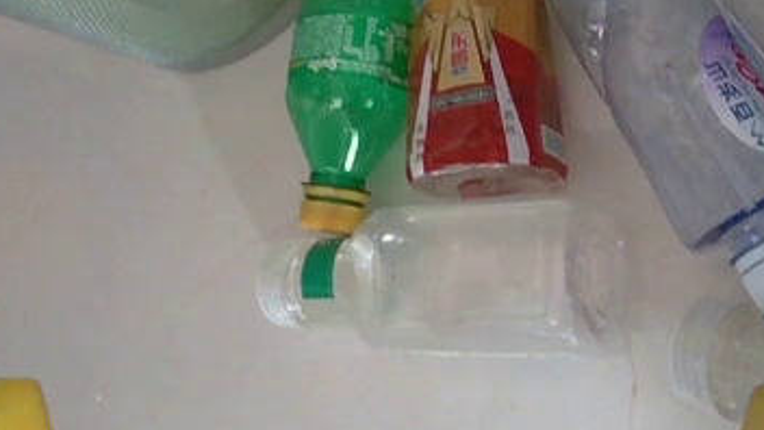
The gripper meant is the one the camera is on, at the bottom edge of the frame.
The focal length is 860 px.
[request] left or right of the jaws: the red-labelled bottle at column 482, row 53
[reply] right
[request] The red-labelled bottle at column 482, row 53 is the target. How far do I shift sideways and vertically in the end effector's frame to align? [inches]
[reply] right by 1.4 and down by 2.2
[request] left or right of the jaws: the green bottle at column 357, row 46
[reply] left
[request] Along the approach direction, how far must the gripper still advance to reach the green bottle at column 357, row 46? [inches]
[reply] 10.9
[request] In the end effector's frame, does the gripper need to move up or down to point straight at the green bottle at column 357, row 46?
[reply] down
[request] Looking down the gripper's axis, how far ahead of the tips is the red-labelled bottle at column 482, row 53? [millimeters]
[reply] 244
